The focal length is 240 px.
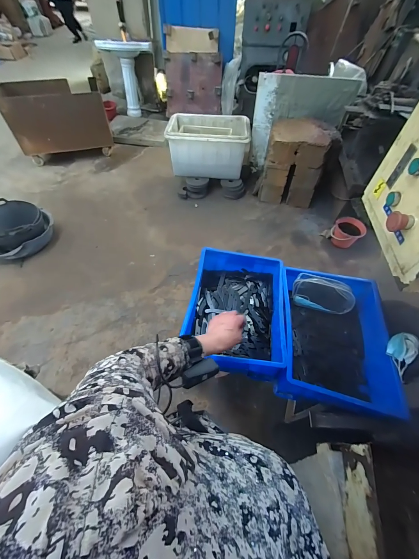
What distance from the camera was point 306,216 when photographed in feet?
7.39

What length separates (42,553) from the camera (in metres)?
0.10

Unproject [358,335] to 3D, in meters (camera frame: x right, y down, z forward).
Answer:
(0.518, 0.196, 0.831)

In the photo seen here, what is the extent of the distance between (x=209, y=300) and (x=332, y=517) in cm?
60.7

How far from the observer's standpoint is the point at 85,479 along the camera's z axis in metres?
0.12

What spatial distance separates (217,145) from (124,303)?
1.51m

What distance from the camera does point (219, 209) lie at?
2276mm

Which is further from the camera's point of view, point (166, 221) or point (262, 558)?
point (166, 221)

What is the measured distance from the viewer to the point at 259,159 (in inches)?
96.44

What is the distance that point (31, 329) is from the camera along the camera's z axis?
1519 mm

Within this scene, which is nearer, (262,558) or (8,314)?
(262,558)

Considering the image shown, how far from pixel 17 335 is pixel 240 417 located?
143.2 cm

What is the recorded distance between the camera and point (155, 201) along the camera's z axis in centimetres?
224.5

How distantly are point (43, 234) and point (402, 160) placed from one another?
7.527 feet

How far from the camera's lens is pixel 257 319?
2.692 ft

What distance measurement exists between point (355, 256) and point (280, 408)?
4.518 ft

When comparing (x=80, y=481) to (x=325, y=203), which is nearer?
(x=80, y=481)

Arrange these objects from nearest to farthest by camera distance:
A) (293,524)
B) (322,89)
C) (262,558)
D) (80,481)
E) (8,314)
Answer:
1. (80,481)
2. (262,558)
3. (293,524)
4. (8,314)
5. (322,89)

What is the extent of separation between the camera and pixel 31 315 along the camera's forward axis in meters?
1.55

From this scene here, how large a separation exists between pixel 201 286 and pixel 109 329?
0.94 m

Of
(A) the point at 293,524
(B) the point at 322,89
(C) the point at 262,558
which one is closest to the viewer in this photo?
(C) the point at 262,558

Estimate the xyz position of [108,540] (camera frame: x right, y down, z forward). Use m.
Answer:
(-0.043, 0.112, 0.103)

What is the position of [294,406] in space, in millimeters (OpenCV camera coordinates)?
(395, 591, 1115)
